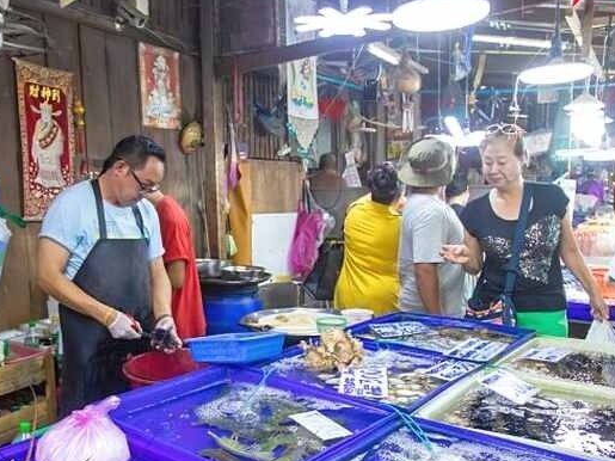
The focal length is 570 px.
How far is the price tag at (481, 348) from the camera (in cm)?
275.6
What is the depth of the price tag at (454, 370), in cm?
245.6
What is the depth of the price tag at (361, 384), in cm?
229.8
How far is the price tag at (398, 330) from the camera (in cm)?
323.8
